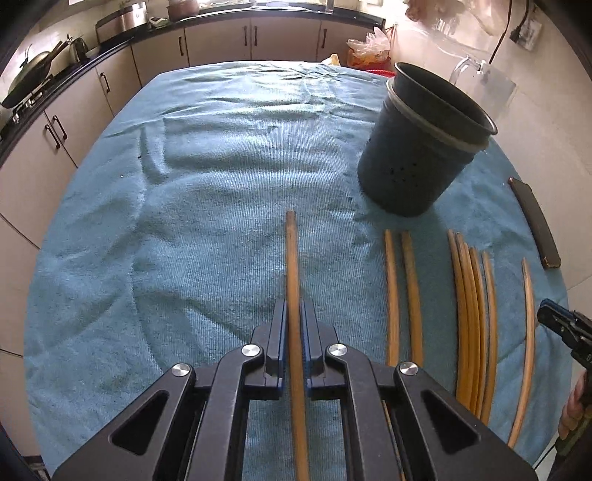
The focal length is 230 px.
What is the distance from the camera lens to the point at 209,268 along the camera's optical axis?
0.14m

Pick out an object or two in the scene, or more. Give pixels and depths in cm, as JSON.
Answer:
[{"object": "dark perforated utensil holder", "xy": [418, 159], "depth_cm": 12.2}]

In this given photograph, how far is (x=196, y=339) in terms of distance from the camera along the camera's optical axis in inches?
4.54

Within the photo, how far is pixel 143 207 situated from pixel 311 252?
5.38 inches

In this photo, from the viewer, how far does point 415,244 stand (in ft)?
0.53

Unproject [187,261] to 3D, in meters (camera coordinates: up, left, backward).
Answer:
(-0.010, 0.069, -0.136)

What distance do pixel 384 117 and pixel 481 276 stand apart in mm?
159

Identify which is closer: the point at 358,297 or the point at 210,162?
the point at 358,297

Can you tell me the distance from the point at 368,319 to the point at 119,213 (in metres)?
0.21

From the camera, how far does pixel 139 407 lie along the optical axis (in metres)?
0.04

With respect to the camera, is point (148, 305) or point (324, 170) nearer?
point (148, 305)

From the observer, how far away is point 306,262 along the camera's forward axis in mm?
145

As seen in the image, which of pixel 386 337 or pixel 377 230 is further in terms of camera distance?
pixel 377 230

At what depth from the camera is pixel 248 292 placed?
0.13 metres

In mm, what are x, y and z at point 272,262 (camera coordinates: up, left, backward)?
(-10, 14, -143)

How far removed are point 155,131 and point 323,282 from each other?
0.790 feet

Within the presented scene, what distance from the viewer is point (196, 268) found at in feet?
0.44

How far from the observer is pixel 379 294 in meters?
0.14
